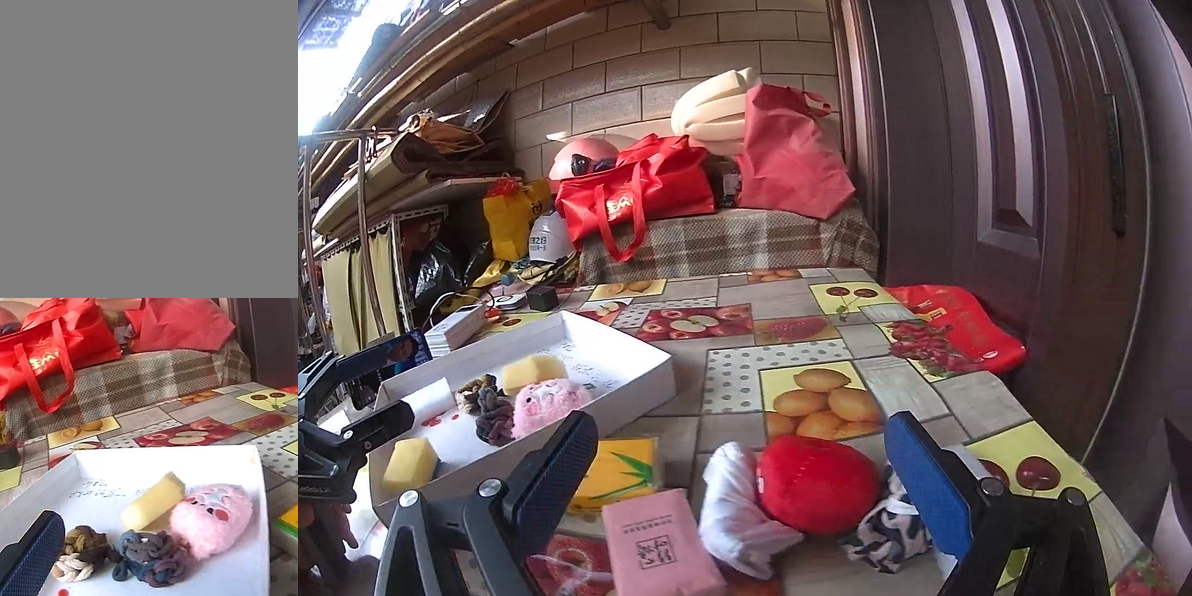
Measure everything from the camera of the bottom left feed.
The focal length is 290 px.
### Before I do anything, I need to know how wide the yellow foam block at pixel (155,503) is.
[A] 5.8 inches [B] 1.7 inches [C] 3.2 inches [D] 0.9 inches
[D] 0.9 inches

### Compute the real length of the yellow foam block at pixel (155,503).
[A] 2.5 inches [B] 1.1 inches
[A] 2.5 inches

